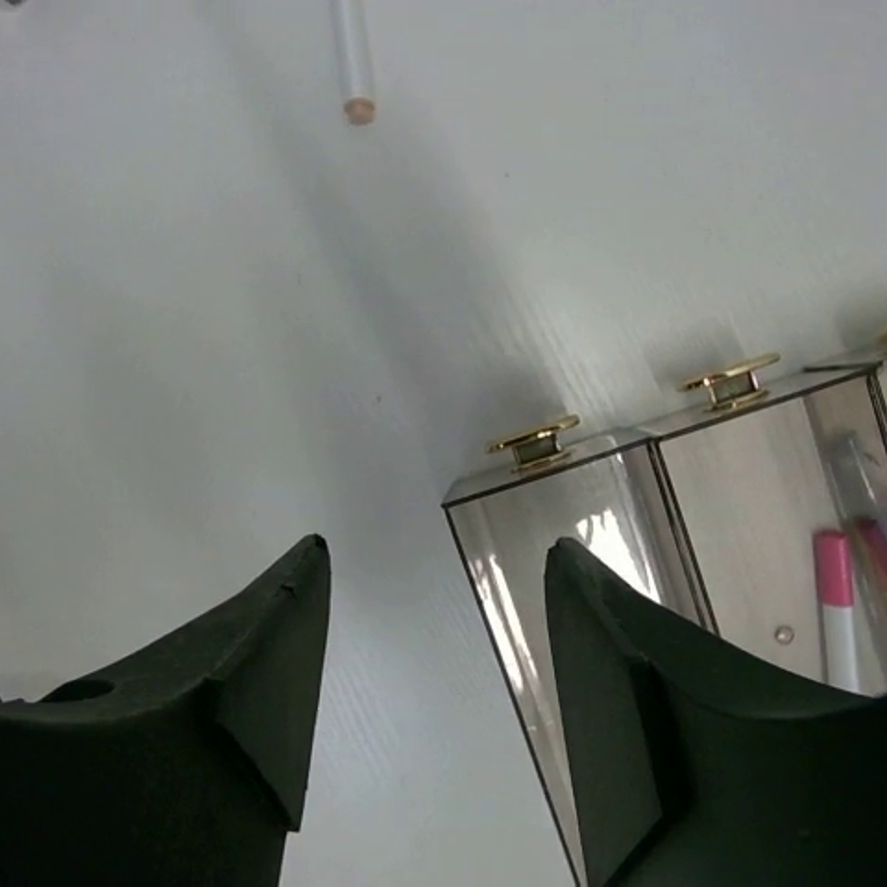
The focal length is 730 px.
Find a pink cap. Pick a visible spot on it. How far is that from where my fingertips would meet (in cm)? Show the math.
Where the fingertips would meet: at (437, 558), depth ~ 14.9 cm
Pink cap: at (834, 562), depth ~ 31.3 cm
Ahead = object depth - fingertip depth = 31.3 - 14.9 = 16.4 cm
Right of the fingertips ~ 16.9 cm
Down from the fingertips ~ 2.6 cm
Distance = sqrt(ahead**2 + right**2 + down**2) = sqrt(16.4**2 + 16.9**2 + 2.6**2) = 23.7 cm
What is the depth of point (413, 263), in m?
0.319
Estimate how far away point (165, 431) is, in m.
0.333
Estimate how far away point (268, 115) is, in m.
0.317
